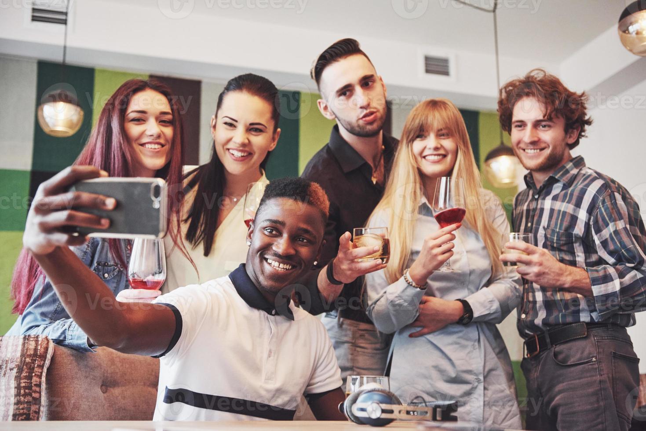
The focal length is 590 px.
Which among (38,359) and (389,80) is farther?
(389,80)

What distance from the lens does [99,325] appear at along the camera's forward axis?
1.30 metres

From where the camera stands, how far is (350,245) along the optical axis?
6.89 feet

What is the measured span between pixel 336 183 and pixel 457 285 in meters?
0.73

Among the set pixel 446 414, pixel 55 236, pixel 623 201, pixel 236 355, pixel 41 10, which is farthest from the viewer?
pixel 41 10

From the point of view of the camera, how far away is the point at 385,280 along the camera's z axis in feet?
7.95

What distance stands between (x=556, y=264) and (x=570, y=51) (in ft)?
8.97

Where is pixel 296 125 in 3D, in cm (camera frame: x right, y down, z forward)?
(-18, -62, 407)

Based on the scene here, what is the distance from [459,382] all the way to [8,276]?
8.96 ft

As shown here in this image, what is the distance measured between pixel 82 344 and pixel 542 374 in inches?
69.7

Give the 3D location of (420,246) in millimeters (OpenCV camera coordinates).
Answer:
(404, 129, 2465)

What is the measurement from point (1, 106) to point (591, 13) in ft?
12.7

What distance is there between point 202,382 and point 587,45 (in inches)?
153

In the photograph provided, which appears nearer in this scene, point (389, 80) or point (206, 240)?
point (206, 240)

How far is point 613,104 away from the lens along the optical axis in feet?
14.5

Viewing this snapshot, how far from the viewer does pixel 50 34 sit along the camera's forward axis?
3.59 m

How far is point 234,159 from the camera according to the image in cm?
277

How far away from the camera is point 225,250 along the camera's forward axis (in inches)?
105

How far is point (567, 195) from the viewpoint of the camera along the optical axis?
8.34 feet

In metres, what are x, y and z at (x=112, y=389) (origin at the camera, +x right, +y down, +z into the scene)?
(-0.78, 0.64, 2.19)

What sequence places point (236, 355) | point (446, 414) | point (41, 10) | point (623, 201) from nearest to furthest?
point (446, 414) < point (236, 355) < point (623, 201) < point (41, 10)

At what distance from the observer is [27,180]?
3689mm

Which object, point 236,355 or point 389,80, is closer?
point 236,355
